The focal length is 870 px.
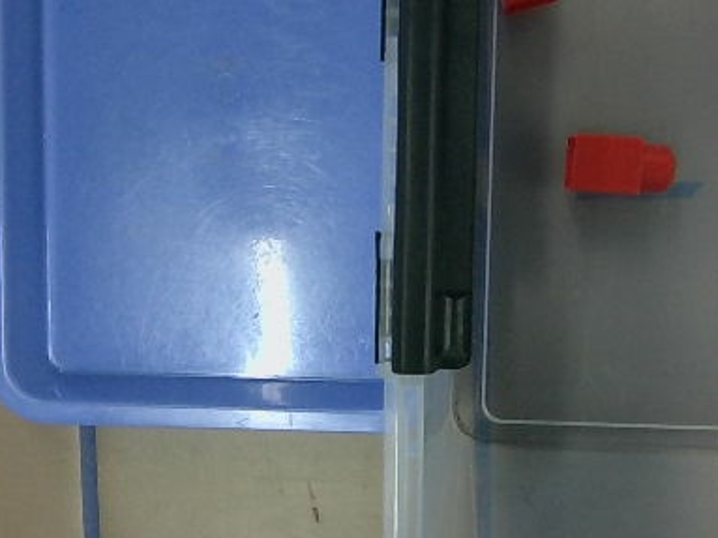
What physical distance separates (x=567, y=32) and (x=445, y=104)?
0.18 metres

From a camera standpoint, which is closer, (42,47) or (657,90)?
(657,90)

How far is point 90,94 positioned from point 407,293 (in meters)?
0.28

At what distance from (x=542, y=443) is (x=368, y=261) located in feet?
0.49

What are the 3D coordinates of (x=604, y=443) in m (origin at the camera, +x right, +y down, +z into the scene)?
(0.144, 0.103, 0.504)

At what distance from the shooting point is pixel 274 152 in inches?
20.12

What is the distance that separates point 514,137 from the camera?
49.1 cm

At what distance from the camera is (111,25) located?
514 mm

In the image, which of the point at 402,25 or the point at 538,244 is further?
the point at 538,244

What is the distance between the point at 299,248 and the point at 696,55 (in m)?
0.26

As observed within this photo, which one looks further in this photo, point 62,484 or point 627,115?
point 62,484

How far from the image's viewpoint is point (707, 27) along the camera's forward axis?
47.3 centimetres

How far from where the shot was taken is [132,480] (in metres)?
0.54

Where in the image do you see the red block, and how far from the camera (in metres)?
(619,165), 0.455 metres

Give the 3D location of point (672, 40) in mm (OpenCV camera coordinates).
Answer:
(178, -130, 476)

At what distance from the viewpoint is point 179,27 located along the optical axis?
0.51m

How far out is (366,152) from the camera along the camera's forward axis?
505 millimetres

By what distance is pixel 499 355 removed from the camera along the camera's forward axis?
19.87 inches
